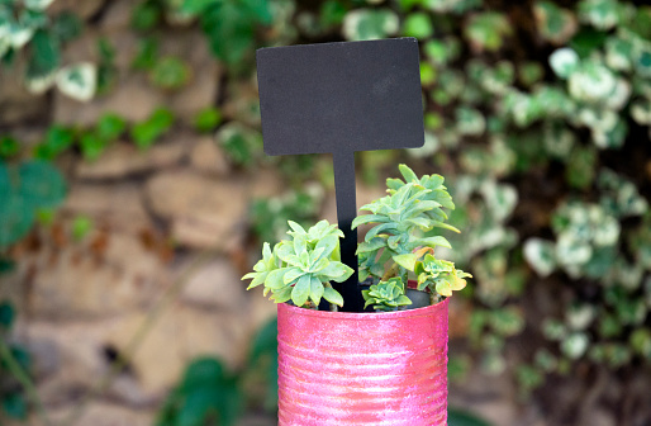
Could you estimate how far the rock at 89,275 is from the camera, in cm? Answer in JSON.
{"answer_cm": 99.5}
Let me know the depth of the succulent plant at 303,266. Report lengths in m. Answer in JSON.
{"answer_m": 0.434}
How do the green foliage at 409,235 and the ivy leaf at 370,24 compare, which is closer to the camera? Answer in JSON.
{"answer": "green foliage"}
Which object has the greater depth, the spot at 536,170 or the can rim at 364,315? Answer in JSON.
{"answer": "spot at 536,170"}
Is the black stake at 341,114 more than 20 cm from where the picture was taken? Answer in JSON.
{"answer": true}
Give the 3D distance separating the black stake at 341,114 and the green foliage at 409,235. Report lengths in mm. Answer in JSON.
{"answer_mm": 64}
